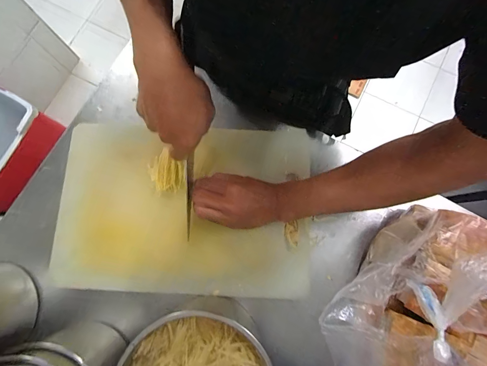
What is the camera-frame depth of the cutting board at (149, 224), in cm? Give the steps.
Edge pixels: (56, 222), (309, 229)
Physical size across the view ≈ 40.1 cm
Apparent size = √((309 − 56)² + (229 − 222)²) = 253 px
Focal length ≈ 270 px
Distance = focal length × physical size / apparent size = 270 × 40.1 / 253 = 42.8 cm
